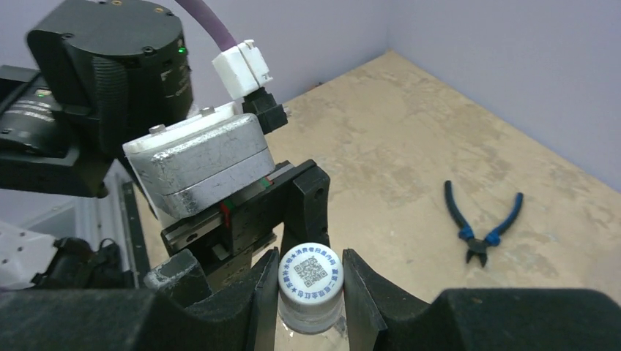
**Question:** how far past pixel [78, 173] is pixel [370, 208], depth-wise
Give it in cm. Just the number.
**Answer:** 34.6

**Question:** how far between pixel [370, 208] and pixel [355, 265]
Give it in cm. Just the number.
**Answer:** 44.2

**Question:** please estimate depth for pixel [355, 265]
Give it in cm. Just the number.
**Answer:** 11.2

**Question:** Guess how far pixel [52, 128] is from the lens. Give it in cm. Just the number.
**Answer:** 19.3

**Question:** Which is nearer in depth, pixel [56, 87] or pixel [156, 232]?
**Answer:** pixel [56, 87]

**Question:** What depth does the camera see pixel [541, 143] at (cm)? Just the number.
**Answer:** 56.8

